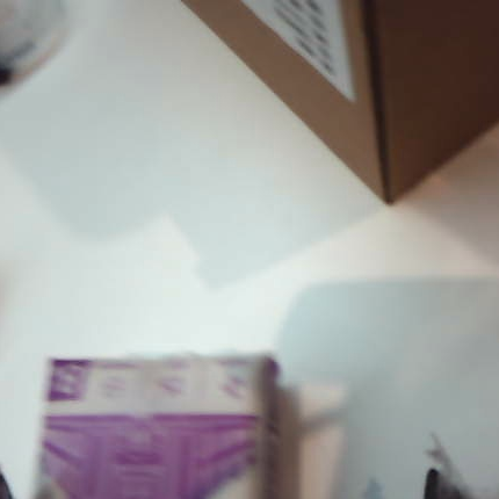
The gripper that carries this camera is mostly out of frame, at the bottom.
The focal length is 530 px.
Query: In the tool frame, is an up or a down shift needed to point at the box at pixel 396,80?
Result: up
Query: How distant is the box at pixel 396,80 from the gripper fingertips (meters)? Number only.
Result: 0.089
